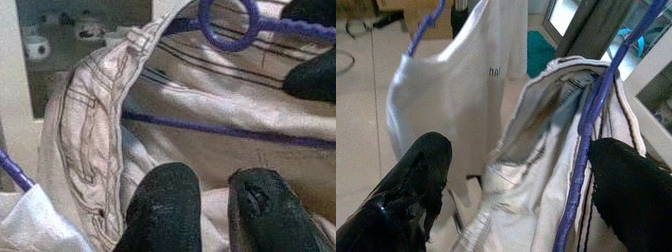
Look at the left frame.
The z-distance from the camera to point (52, 61) is 877 mm.
The Euclidean distance from point (314, 29) to point (112, 110) measures 125 mm.
The depth of point (177, 87) is 291 mm.
As for point (63, 231) and point (247, 137), the farther away is point (247, 137).
Point (200, 47) lies at roughly 281 mm from the camera.
The estimated depth of point (314, 29) from the camera is 237 mm.
A straight line from point (63, 231) to point (200, 47) would be 146 mm long.
Point (177, 87) and point (52, 61) are 642 mm apart.
